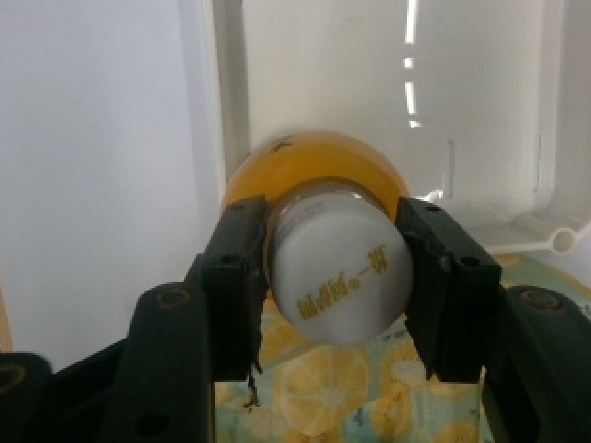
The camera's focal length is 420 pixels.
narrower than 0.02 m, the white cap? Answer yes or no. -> no
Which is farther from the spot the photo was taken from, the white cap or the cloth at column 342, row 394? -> the cloth
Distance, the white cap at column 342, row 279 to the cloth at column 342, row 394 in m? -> 0.119 m
